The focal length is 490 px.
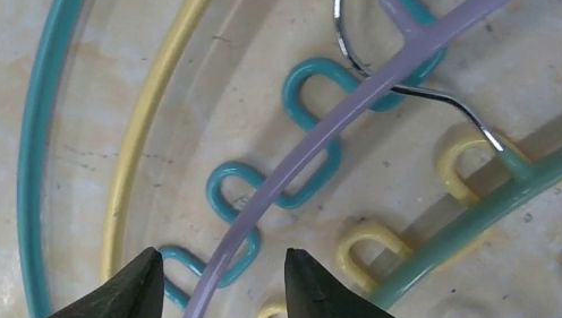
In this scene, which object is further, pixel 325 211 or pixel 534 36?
pixel 325 211

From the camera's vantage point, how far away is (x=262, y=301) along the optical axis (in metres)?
0.197

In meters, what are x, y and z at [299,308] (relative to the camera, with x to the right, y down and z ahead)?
(0.004, 0.036, 0.118)

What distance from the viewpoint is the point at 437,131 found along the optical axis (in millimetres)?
163

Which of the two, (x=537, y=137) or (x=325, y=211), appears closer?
(x=537, y=137)

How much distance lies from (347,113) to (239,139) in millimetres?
41

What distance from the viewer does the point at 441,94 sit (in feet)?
0.518

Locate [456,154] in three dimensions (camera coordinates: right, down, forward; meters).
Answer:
(0.056, -0.001, 0.163)

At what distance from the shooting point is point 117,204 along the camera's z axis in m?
0.177

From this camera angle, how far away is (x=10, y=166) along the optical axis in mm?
207

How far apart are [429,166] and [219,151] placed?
0.074 m

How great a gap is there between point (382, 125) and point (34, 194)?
14.6 centimetres

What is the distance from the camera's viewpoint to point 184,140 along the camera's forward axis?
184 mm

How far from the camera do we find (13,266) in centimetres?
22.5

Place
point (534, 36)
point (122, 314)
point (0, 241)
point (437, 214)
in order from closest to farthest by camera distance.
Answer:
point (122, 314)
point (534, 36)
point (437, 214)
point (0, 241)

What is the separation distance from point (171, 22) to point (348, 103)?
0.069 m

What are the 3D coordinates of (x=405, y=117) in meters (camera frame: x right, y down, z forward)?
(0.040, -0.013, 0.163)

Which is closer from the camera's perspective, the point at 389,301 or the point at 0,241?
the point at 389,301

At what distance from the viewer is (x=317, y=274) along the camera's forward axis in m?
0.117

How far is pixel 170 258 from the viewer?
201mm

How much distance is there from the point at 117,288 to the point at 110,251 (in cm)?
9.5

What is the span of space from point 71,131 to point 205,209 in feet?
0.210

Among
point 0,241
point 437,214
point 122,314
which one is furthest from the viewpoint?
point 0,241
